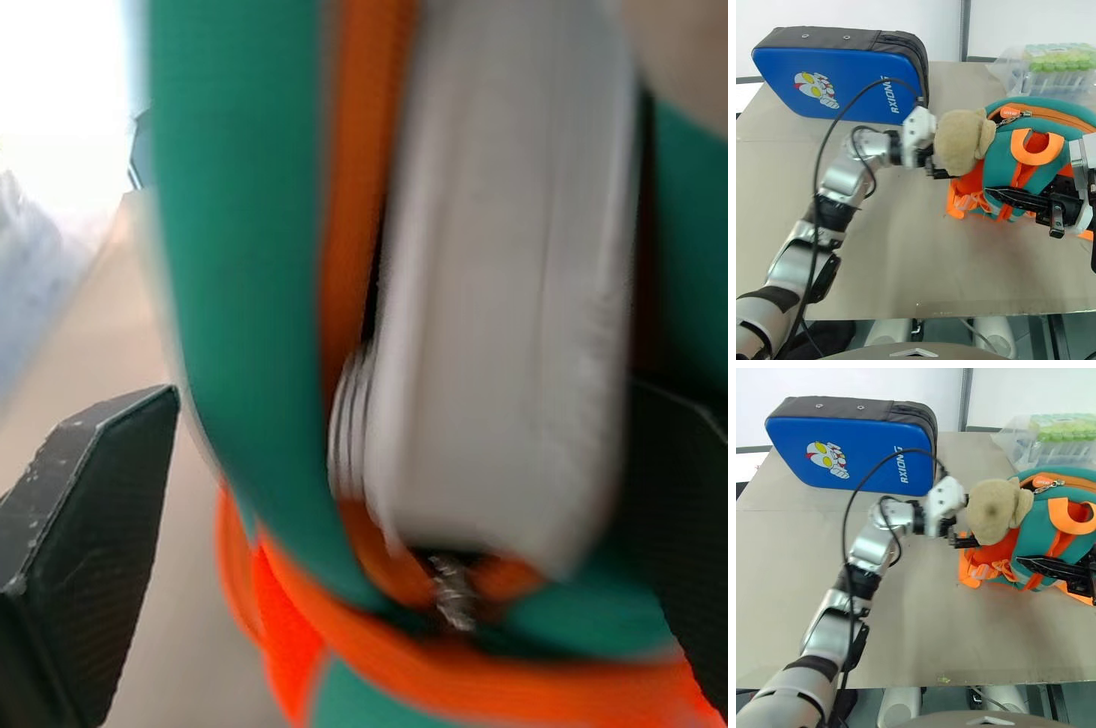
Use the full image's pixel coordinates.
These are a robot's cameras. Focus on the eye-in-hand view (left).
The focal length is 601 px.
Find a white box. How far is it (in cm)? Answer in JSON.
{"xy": [498, 290], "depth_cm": 7.1}
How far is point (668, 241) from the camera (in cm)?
7.2
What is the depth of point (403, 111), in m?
0.070
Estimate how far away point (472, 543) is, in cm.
8.3
